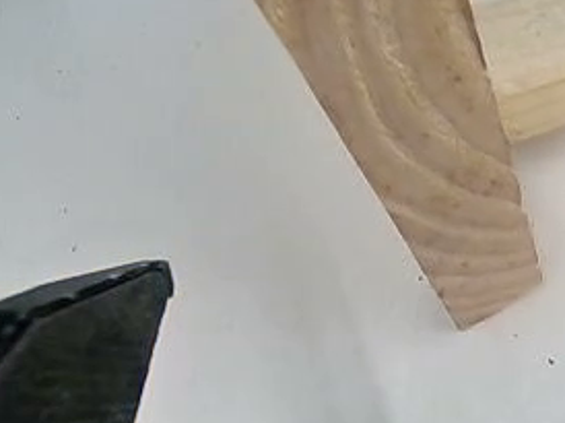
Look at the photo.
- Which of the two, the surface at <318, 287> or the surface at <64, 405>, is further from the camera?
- The surface at <318, 287>.
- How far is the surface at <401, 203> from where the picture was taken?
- About 0.114 m.
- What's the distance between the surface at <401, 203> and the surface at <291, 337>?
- About 0.064 m.
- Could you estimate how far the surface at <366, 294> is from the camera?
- About 0.163 m.
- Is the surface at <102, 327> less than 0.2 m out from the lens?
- Yes.
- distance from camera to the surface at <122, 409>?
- About 0.090 m.
